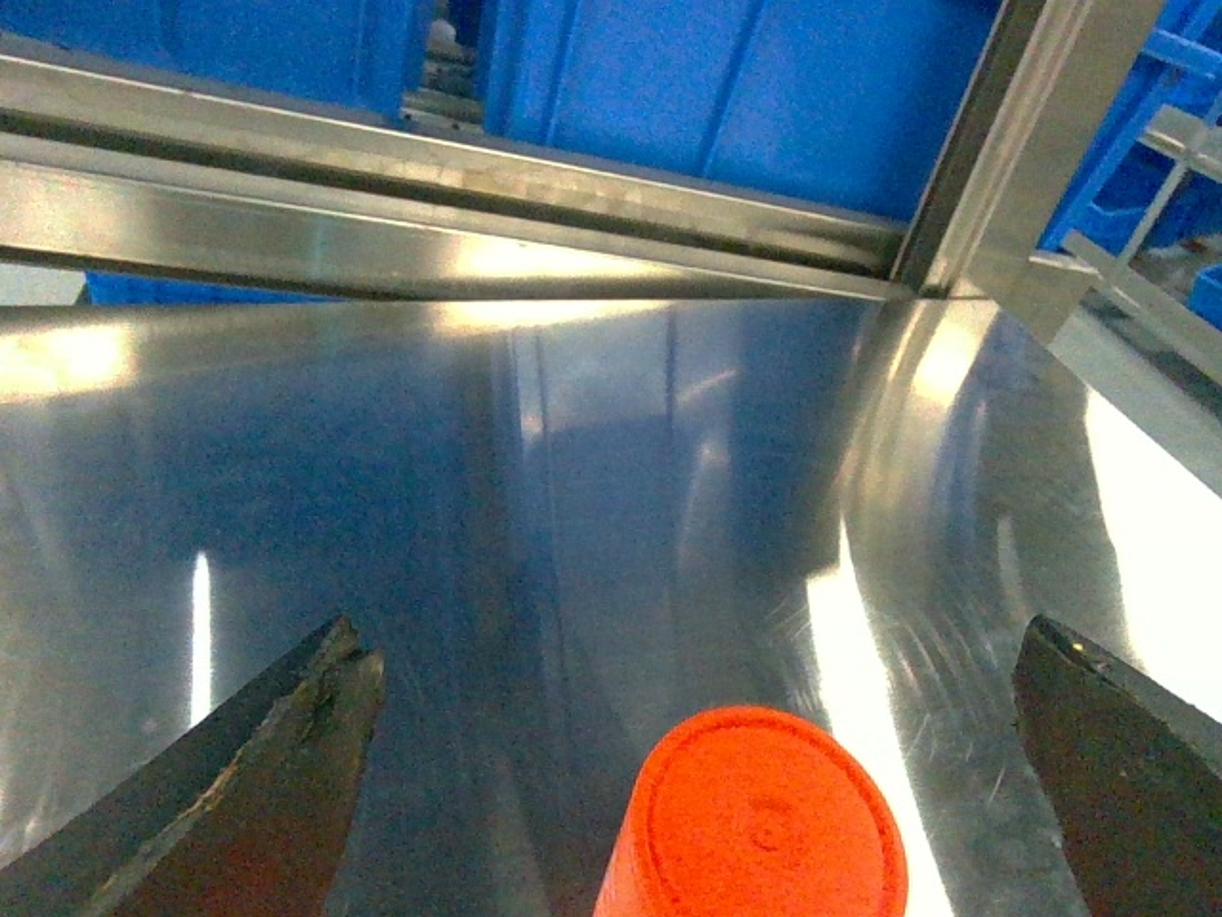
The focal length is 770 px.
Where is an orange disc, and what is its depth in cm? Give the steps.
Location: (757, 820)
Endpoints: (629, 811), (888, 811)
Size in pixels = 888 − 629 = 259 px
Actual size ≈ 4.3 cm
Distance from the camera = focal length × actual size / size in pixels = 770 × 4.3 / 259 = 12.8 cm
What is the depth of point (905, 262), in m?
0.504
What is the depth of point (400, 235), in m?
0.396
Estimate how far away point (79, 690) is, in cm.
22.1
